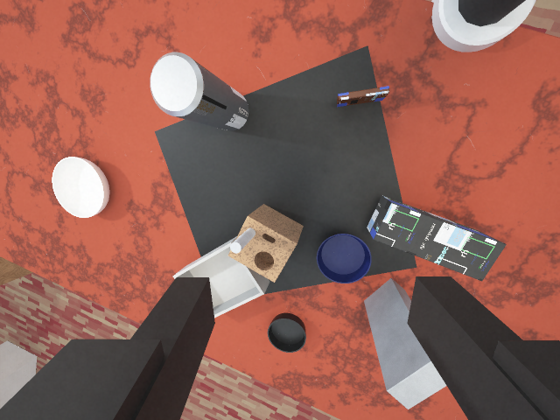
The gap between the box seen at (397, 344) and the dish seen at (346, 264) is 1.4 in.
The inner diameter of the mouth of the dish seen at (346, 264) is 2.8 in.
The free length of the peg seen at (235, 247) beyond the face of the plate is 2.0 in.
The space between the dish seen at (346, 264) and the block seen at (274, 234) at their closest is 1.3 in.
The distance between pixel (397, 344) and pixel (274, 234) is 6.9 in.
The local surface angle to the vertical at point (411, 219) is 90°.
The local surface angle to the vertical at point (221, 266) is 90°.
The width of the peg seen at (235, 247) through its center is 0.5 in.
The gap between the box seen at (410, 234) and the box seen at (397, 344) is 2.2 in.
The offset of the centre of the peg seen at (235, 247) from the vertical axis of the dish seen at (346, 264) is 4.9 in.
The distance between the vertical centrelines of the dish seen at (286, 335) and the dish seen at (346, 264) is 6.3 in.
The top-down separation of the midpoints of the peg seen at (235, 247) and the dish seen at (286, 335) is 7.6 in.
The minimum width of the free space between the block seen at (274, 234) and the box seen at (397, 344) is 5.3 in.
